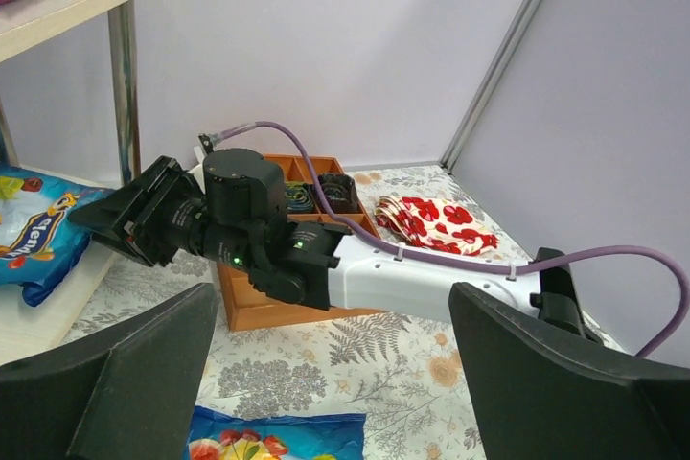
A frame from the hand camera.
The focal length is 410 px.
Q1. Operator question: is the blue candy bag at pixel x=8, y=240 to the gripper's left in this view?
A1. Yep

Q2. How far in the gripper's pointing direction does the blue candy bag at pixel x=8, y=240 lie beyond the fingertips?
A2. Looks like 18.6 centimetres.

